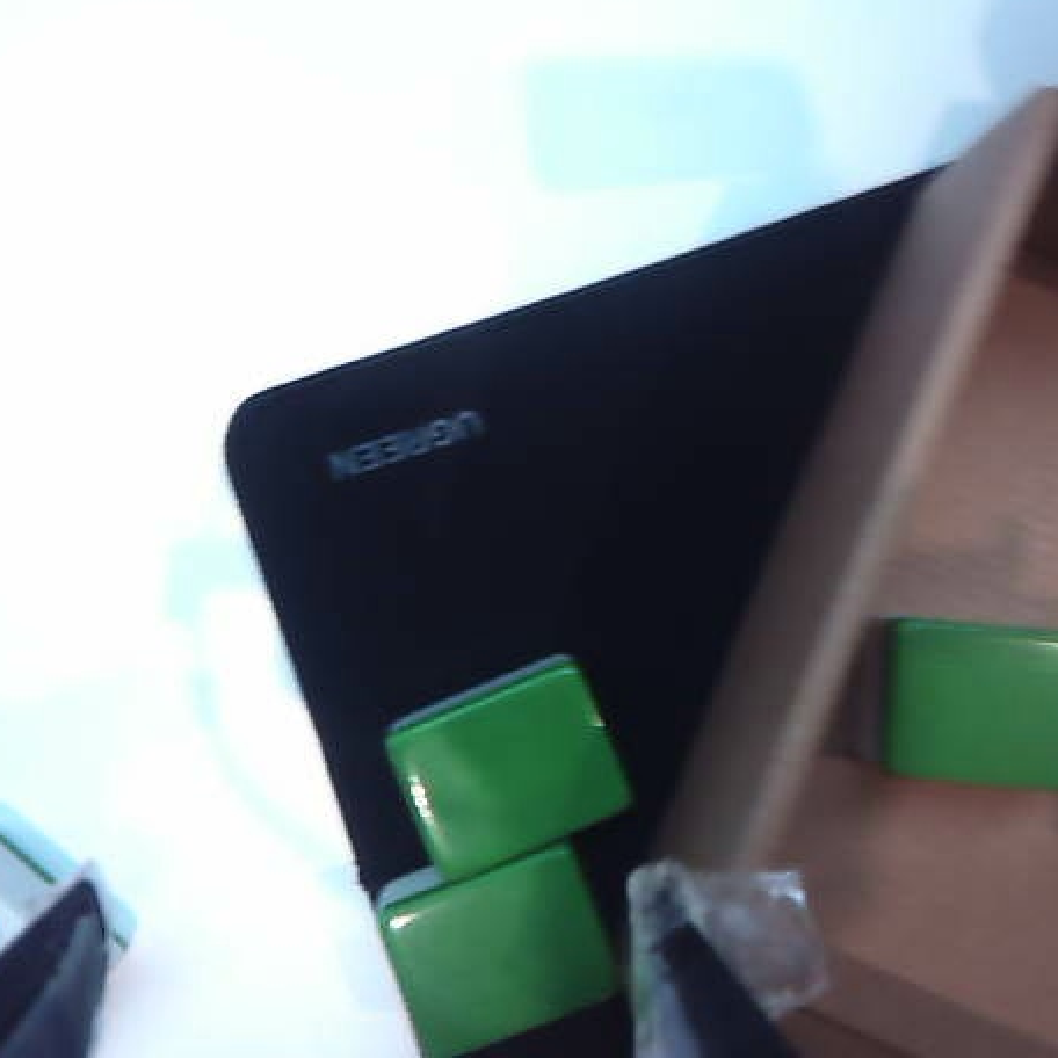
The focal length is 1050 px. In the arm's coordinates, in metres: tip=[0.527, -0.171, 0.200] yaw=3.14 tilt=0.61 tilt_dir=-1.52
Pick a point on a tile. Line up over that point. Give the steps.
Tile: pixel (506, 766)
Where the gripper would land: (448, 747)
Offset right in the image ≈ 0.012 m
Offset up in the image ≈ -0.004 m
Image right, in the arm's axes = (cos(yaw), sin(yaw)) = (cos(3.14), sin(3.14)) = (-1.000, 0.002)
Image up, in the arm's axes = (-sin(yaw), cos(yaw)) = (-0.002, -1.000)
Move = offset right × image right + offset up × image up = 0.012 × (-1.000, 0.002) + (-0.004) × (-0.002, -1.000) = (-0.012, 0.004) m
Goal = tip + move = (0.527, -0.171) + (-0.012, 0.004) = (0.515, -0.167) m
Distance to move = √((-0.012)² + 0.004²) = 0.013 m
Lined up before the move (within 0.02 m)? 0.013 < 0.02, so yes
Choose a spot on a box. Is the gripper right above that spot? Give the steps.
Box: pixel (1001, 472)
Where the gripper would land: (448, 747)
Offset right in the image ≈ 0.122 m
Offset up in the image ≈ 0.062 m
Image right, in the arm's axes = (cos(yaw), sin(yaw)) = (cos(3.14), sin(3.14)) = (-1.000, 0.002)
Image up, in the arm's axes = (-sin(yaw), cos(yaw)) = (-0.002, -1.000)
Move = offset right × image right + offset up × image up = 0.122 × (-1.000, 0.002) + 0.062 × (-0.002, -1.000) = (-0.122, -0.062) m
Goal = tip + move = (0.527, -0.171) + (-0.122, -0.062) = (0.405, -0.233) m
Distance to move = √((-0.122)² + (-0.062)²) = 0.137 m
Lined up (within 0.02 m)? 0.137 ≥ 0.02, so no
